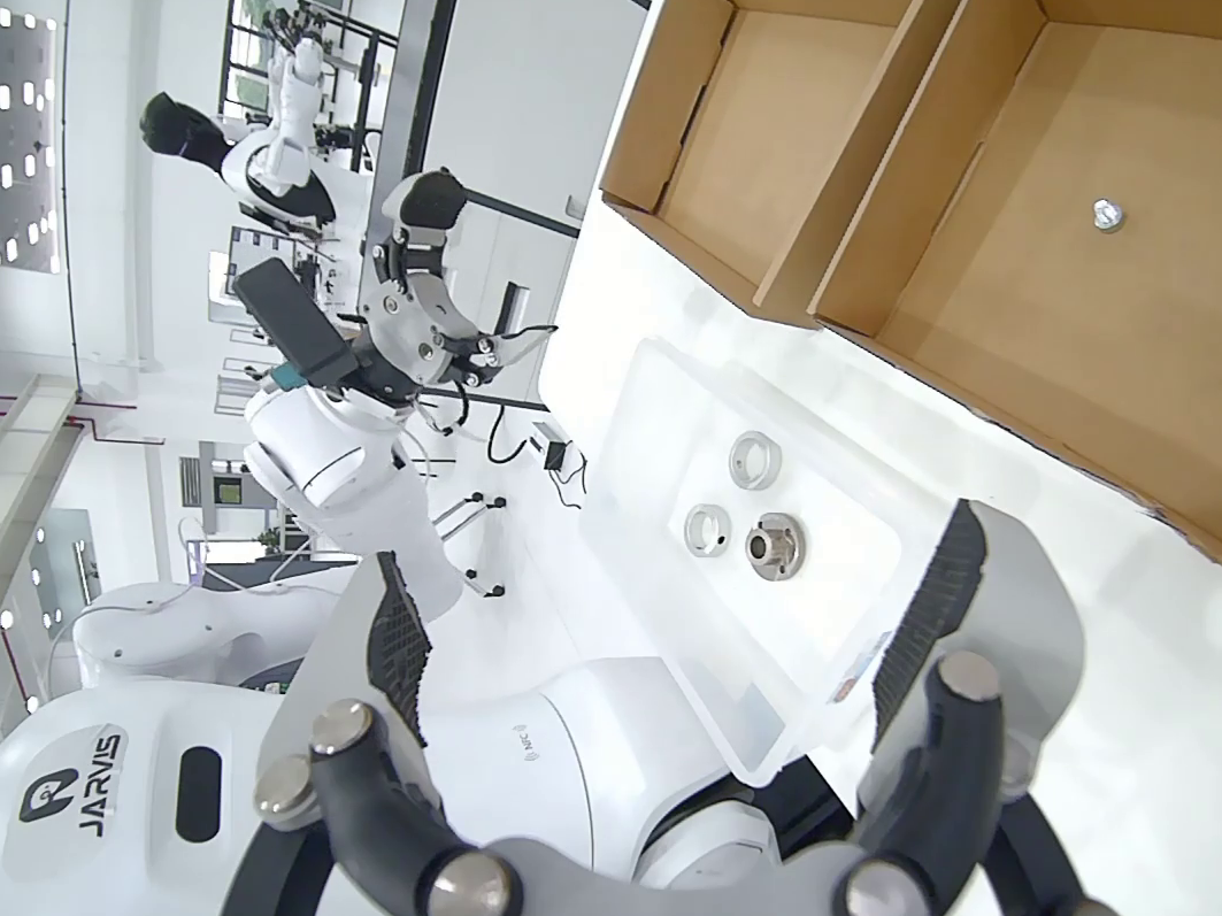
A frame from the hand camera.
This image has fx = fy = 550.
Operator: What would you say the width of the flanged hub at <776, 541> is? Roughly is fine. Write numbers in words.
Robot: Five centimetres
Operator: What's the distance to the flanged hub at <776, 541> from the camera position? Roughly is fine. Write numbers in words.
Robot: Forty-three centimetres
